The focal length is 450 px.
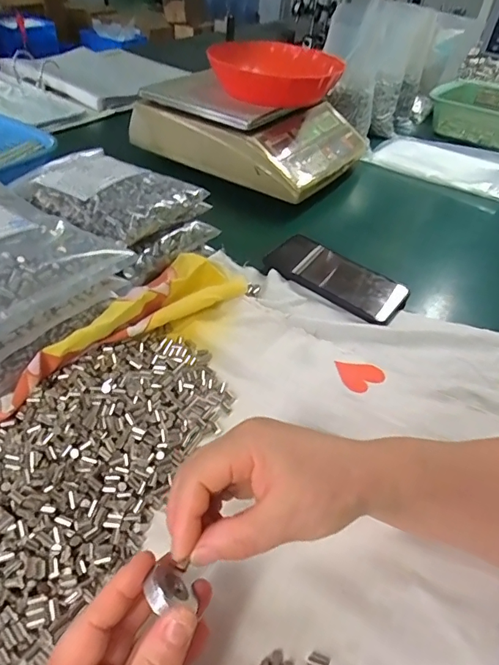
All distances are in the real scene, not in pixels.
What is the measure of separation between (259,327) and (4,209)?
25.5 centimetres

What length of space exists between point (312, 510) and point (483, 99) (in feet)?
3.56

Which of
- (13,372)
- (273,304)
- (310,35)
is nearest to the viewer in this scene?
(13,372)

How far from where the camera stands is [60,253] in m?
0.37

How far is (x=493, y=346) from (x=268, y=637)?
0.35 meters

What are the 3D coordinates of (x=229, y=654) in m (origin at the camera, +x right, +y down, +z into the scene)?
(-0.011, 0.185, 0.261)

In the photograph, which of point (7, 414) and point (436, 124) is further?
point (436, 124)

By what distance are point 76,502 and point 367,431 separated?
0.755ft

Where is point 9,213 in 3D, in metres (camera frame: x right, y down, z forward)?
(-0.206, -0.102, 0.390)

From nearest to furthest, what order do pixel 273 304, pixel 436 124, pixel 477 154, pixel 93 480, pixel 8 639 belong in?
1. pixel 8 639
2. pixel 93 480
3. pixel 273 304
4. pixel 477 154
5. pixel 436 124

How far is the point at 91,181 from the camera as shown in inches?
18.23

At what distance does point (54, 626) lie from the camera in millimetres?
261

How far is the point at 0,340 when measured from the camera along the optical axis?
0.34 metres

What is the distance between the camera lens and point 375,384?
42.5cm

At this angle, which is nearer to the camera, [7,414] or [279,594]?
[279,594]

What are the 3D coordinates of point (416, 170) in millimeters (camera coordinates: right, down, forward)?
(295, -287, 806)

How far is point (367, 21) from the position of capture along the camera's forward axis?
79.4 centimetres

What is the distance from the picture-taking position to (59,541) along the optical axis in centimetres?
28.4

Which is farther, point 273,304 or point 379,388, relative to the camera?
point 273,304

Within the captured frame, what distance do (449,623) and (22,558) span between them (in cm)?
26.3

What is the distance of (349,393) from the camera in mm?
413

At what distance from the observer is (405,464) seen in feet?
0.84

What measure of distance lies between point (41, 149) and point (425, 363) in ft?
1.83
